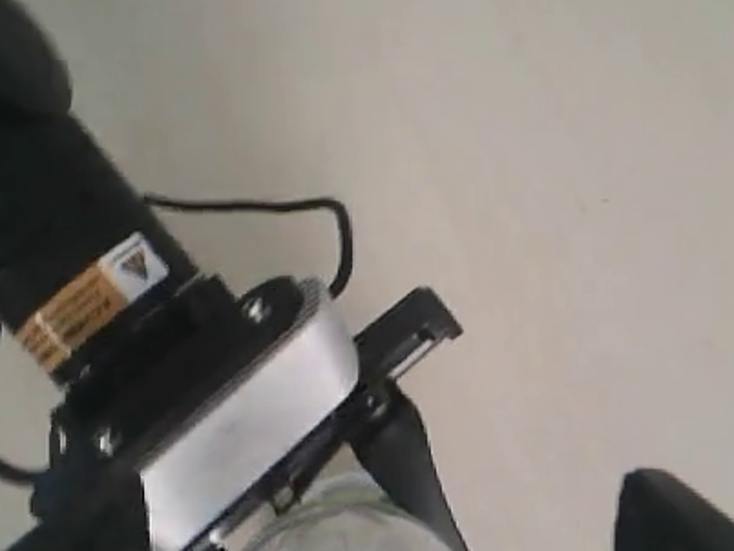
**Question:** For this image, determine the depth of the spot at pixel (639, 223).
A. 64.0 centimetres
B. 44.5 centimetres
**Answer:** B.

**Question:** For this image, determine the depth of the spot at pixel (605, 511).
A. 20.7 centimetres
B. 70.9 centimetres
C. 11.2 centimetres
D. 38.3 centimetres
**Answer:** D.

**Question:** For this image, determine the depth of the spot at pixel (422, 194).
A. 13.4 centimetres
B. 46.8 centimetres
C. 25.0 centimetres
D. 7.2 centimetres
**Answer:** B.

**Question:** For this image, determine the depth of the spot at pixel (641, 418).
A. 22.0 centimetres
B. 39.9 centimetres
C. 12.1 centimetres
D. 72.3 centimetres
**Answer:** B.

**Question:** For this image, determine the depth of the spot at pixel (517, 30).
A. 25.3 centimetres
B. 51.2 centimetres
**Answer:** B.

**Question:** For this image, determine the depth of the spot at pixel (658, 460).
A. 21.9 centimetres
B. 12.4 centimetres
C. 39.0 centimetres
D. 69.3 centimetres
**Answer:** C.

